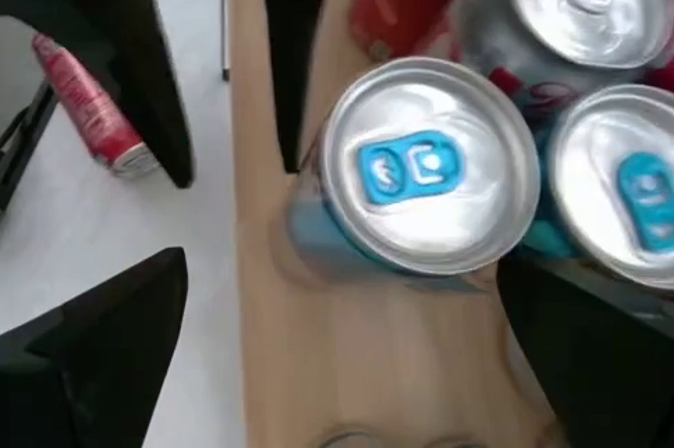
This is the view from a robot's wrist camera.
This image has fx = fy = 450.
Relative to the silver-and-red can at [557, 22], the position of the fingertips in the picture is lower.
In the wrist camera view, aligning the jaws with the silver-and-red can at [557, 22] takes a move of 6.6 centimeters right and 5.7 centimeters up.
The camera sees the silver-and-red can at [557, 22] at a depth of 13.2 centimeters.
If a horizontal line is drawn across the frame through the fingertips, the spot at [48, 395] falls below it.
